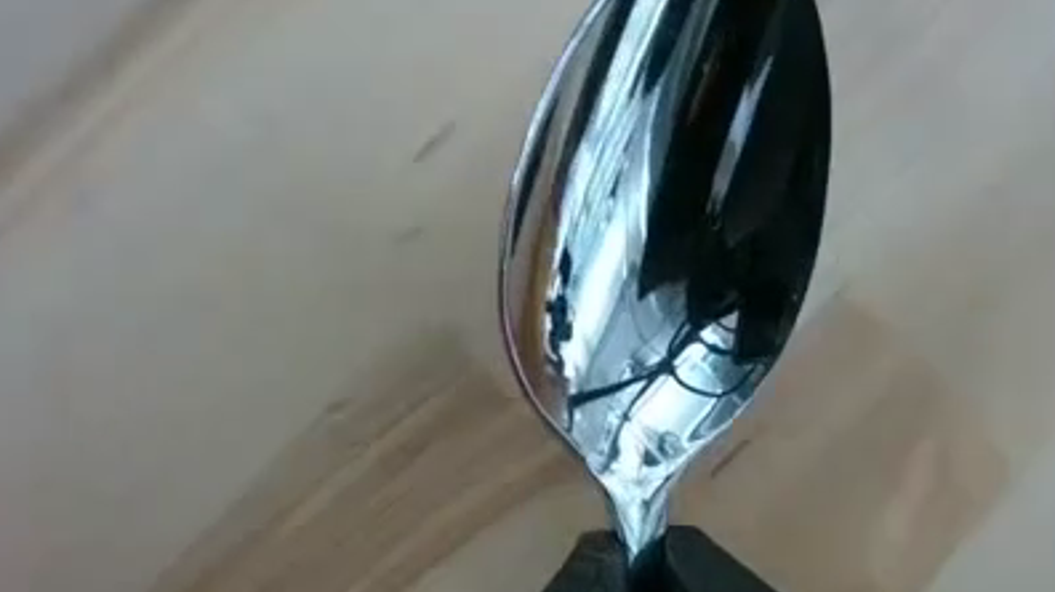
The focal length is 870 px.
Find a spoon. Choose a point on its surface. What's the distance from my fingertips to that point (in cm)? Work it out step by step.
Where the fingertips would meet: at (628, 568), depth ≈ 11.0 cm
Spoon: at (667, 182), depth ≈ 10.0 cm
Ahead = object depth - fingertip depth = 10.0 - 11.0 = -1.0 cm
Right of the fingertips ≈ 0.4 cm
Down from the fingertips ≈ -4.6 cm
Distance = √(ahead² + right² + down²) = √((-1.0)² + 0.4² + (-4.6)²) = 4.7 cm
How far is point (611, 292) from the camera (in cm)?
10.2
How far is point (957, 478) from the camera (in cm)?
13.6
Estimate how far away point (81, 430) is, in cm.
11.4
